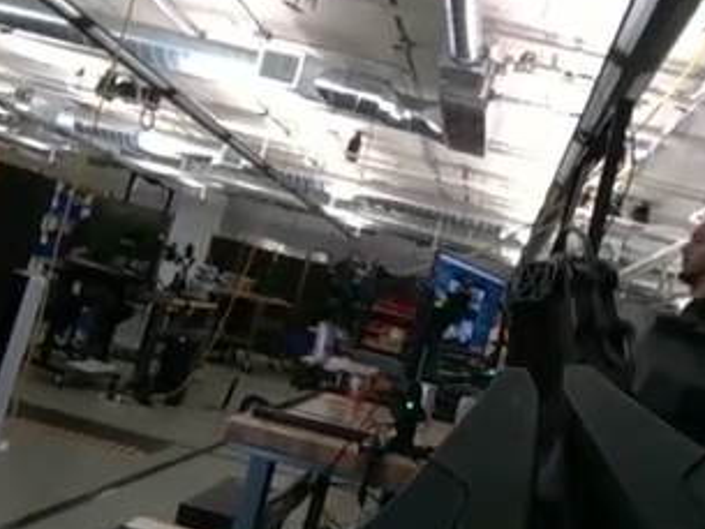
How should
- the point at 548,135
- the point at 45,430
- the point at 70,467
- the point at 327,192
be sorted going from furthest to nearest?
1. the point at 327,192
2. the point at 548,135
3. the point at 45,430
4. the point at 70,467

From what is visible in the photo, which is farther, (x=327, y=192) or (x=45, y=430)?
(x=327, y=192)

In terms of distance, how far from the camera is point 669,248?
4871mm

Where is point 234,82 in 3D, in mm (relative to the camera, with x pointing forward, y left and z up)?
(5386, 783, 1260)

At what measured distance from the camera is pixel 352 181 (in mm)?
5474

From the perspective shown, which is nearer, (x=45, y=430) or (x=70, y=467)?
(x=70, y=467)

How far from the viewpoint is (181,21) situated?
5057 mm

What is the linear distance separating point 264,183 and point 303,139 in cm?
42.9

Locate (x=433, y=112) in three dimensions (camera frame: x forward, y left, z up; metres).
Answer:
(5.083, -0.563, 1.036)

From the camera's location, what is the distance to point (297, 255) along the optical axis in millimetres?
5473

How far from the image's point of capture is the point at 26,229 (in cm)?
507.4

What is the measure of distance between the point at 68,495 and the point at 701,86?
3479 millimetres

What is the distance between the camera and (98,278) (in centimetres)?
536.4

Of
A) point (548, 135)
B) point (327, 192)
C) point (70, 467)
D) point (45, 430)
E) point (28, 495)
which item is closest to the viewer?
point (28, 495)

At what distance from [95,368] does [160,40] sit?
7.219ft

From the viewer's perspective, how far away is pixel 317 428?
5.801 ft

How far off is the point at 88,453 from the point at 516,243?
2.994m

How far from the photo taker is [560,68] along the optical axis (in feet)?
13.492

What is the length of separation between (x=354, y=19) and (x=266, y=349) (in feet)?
7.527

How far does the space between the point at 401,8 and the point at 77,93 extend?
2576 mm

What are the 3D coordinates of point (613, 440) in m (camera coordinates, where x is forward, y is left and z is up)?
(0.076, -0.028, -0.019)

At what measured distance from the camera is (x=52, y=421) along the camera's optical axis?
4.367 metres
